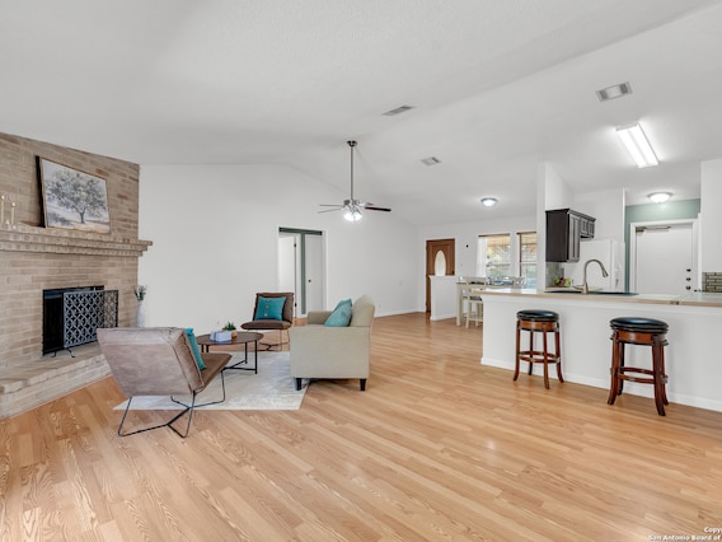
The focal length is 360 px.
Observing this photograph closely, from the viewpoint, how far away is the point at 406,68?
116 inches

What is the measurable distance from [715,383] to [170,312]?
6600 millimetres

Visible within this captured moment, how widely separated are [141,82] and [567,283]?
248 inches

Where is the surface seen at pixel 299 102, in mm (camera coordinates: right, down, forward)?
(-615, -1670, 3575)

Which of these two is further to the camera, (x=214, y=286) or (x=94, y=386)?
(x=214, y=286)

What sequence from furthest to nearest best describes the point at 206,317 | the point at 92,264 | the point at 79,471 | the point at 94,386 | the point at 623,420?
the point at 206,317 > the point at 92,264 > the point at 94,386 > the point at 623,420 > the point at 79,471

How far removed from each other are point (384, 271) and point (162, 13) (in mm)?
7276

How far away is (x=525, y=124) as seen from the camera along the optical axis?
4625 millimetres

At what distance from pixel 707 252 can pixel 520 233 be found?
12.3 ft

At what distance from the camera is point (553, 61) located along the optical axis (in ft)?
10.2

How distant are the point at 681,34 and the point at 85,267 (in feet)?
21.3

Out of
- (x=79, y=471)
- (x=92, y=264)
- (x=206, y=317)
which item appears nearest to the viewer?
(x=79, y=471)

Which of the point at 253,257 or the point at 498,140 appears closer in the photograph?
the point at 498,140

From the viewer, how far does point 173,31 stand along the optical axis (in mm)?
2234

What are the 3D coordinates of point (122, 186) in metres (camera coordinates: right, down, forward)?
(-3.43, -1.22, 5.11)

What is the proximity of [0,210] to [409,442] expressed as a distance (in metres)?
4.50

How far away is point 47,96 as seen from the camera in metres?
2.92

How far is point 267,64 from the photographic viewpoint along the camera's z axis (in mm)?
2732

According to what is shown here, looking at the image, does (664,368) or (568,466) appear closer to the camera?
(568,466)

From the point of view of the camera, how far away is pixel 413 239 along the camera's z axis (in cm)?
983

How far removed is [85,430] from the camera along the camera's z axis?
9.12ft

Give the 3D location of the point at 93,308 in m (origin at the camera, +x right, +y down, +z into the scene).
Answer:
(-3.37, 0.47, 4.46)

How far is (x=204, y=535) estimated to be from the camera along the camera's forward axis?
170 cm
